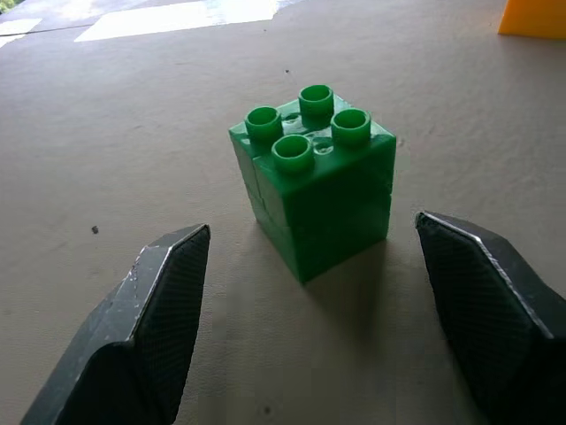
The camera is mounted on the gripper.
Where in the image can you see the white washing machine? No white washing machine in view, so I can't say.
